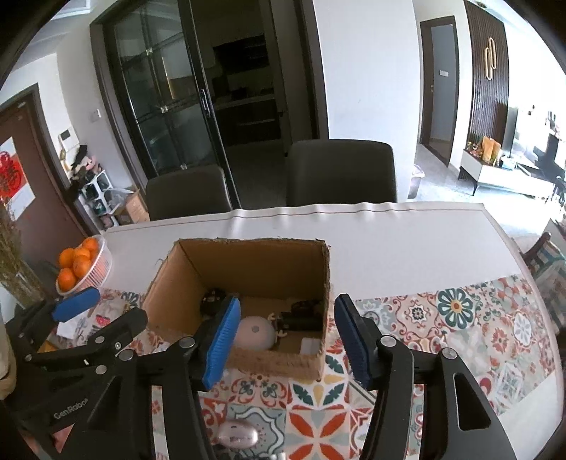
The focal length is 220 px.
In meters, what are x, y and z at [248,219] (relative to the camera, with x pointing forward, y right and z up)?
(0.579, -0.103, 0.065)

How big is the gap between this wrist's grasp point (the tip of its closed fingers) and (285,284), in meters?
0.215

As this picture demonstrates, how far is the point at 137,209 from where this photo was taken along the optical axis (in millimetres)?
1540

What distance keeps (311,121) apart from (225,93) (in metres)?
2.240

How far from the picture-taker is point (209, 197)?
25.37 inches

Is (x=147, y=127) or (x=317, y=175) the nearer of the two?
(x=317, y=175)

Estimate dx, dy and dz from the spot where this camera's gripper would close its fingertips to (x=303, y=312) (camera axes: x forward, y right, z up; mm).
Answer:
(202, 26, -71)

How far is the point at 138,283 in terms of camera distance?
0.462 metres

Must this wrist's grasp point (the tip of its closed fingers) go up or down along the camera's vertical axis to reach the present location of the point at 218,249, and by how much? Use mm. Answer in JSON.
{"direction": "up", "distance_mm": 27}

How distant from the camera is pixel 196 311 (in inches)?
14.07

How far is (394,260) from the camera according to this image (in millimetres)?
412

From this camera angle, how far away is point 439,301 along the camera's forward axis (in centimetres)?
32.7

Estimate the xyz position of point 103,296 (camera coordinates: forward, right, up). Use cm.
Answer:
(38.1, -44.5, -12.8)

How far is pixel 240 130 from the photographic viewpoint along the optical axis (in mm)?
2887

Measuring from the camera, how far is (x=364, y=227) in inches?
19.54

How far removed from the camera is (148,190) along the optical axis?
67.6 centimetres

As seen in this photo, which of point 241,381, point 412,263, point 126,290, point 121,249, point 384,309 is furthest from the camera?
point 121,249

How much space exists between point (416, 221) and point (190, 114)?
1.482m

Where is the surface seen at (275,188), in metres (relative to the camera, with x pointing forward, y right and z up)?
(2.054, -0.105, 0.535)

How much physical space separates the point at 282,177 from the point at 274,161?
0.462 metres

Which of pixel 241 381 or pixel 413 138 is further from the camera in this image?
pixel 413 138

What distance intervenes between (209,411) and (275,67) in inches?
64.97

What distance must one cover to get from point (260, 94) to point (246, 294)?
3.207m

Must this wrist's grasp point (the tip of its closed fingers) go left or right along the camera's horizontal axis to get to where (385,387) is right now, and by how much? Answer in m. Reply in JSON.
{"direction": "right", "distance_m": 0.027}

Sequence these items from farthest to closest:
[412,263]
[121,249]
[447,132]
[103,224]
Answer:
[447,132], [103,224], [121,249], [412,263]

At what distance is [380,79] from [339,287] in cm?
120.5

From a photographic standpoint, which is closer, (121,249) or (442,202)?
(442,202)
